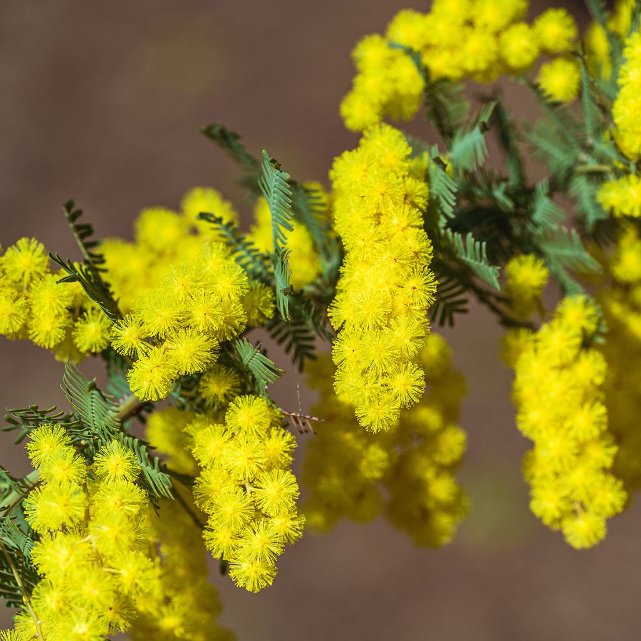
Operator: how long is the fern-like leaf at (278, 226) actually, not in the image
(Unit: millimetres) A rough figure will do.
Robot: approximately 27 mm
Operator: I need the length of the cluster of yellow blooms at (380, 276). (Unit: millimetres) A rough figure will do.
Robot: approximately 47 mm
